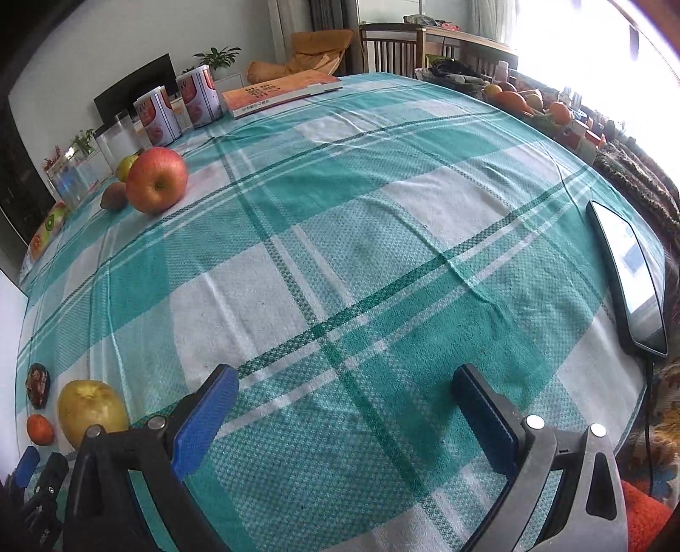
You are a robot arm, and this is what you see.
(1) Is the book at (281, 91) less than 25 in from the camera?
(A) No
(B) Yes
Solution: (B) Yes
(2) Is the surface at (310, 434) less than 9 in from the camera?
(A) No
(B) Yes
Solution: (B) Yes
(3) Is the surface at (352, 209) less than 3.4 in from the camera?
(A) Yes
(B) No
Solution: (B) No
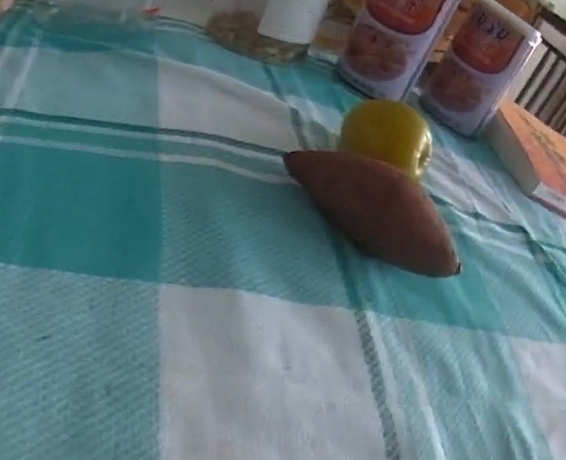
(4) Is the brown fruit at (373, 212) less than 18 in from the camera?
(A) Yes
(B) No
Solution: (A) Yes
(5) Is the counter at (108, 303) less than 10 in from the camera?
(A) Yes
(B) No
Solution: (A) Yes
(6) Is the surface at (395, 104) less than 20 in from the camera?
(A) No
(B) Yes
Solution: (B) Yes
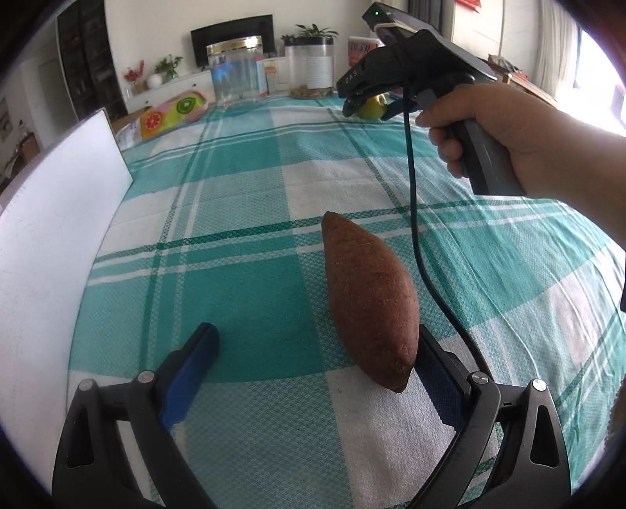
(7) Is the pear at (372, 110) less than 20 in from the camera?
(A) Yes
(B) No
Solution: (A) Yes
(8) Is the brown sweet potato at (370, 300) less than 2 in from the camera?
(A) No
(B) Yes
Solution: (A) No
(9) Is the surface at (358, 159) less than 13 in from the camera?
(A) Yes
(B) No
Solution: (A) Yes
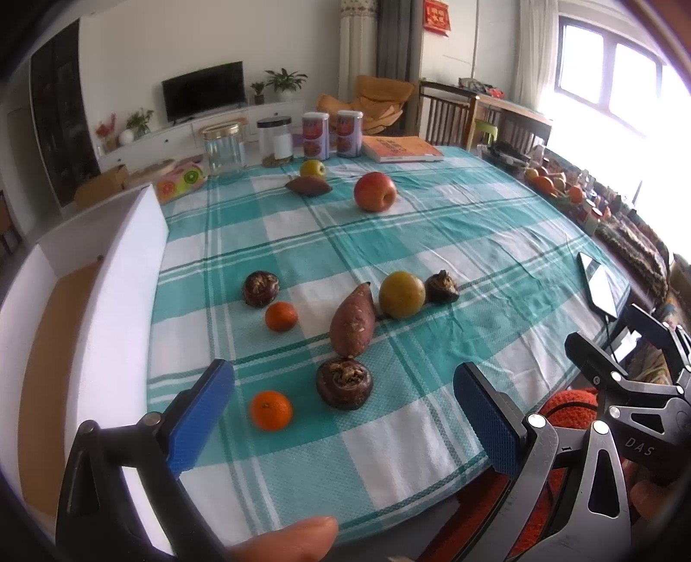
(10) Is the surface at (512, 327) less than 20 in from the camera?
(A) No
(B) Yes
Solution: (B) Yes
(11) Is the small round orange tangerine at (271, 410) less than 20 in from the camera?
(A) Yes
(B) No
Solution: (A) Yes
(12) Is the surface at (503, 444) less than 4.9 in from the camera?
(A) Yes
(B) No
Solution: (A) Yes
